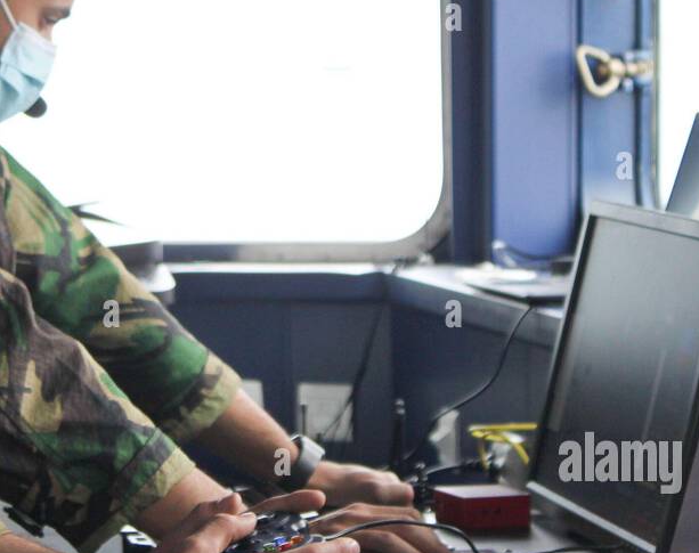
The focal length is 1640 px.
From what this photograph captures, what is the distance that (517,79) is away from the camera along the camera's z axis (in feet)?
10.7

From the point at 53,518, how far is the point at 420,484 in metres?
0.49

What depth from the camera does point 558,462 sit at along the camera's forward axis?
210cm

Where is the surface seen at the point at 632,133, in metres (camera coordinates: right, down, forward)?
(0.56, -0.28, 3.27)

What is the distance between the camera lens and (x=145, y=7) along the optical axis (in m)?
3.93

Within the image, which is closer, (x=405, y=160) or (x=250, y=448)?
(x=250, y=448)

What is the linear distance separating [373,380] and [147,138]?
1.04 metres

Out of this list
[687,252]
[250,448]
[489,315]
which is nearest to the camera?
[687,252]

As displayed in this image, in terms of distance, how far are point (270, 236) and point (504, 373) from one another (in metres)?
0.75

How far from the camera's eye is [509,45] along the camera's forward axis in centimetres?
325

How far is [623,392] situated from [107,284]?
0.83 metres

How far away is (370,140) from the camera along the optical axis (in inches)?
138

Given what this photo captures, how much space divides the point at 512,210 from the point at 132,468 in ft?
4.60

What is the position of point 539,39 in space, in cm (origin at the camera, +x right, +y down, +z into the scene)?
(38, -47, 325)

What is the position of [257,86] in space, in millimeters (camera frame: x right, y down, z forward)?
(-226, -467, 4004)

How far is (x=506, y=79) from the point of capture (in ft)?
10.7

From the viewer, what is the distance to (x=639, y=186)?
3.27 m

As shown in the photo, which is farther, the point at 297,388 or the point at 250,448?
the point at 297,388

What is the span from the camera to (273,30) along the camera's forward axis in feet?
12.7

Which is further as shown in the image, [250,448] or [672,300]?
[250,448]

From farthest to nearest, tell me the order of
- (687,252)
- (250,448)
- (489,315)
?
(489,315) > (250,448) > (687,252)

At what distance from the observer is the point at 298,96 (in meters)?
3.82

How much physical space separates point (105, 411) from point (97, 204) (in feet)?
3.51
